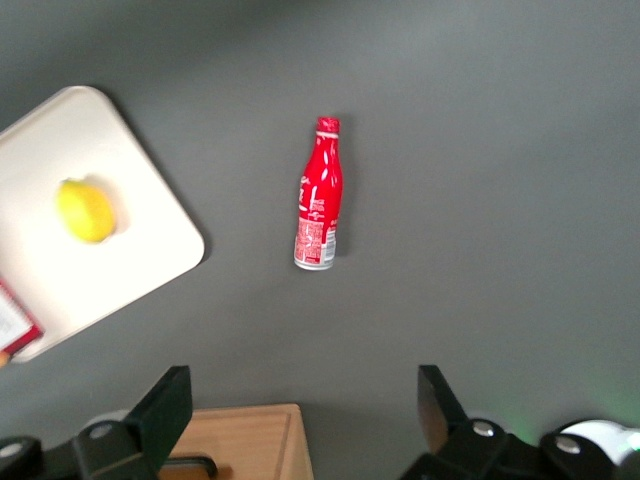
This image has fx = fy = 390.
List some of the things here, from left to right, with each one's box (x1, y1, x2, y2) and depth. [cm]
- white tray: [0, 86, 204, 361], 54.1 cm
- red and white box: [0, 278, 43, 355], 55.2 cm
- yellow lemon: [56, 179, 116, 243], 46.9 cm
- wooden box: [160, 404, 313, 480], 54.7 cm
- red bottle: [294, 117, 343, 270], 44.0 cm

